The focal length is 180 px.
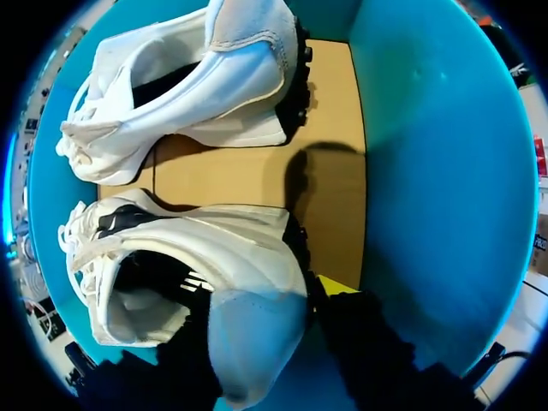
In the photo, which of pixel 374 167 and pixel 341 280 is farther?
pixel 341 280

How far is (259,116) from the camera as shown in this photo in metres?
0.104

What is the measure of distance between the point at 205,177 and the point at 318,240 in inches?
4.45

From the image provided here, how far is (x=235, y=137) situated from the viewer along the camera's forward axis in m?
0.125

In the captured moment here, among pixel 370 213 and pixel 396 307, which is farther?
pixel 370 213

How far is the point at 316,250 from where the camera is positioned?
152mm

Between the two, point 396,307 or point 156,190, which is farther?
point 156,190

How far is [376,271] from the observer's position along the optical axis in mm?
125

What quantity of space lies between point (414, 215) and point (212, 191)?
153 mm

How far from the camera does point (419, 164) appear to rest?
0.073 meters

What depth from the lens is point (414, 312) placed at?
2.67 inches

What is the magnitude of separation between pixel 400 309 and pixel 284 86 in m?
0.149

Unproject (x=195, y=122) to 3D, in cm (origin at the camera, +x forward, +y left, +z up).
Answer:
(8.4, 5.1, 4.9)

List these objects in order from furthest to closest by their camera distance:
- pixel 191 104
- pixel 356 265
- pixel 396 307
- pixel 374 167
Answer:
pixel 356 265 → pixel 374 167 → pixel 396 307 → pixel 191 104

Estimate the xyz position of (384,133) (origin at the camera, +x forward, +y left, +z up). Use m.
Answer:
(0.105, -0.070, 0.054)

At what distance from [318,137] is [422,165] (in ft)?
0.298

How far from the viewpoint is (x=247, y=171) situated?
147mm

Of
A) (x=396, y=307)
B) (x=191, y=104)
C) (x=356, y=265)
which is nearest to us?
(x=191, y=104)

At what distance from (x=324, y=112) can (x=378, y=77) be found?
2.30 inches

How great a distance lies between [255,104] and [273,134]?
0.040m

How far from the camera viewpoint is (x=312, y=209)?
14.8cm

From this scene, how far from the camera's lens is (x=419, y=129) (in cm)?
6.6

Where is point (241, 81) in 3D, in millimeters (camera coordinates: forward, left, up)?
(63, 20, 56)
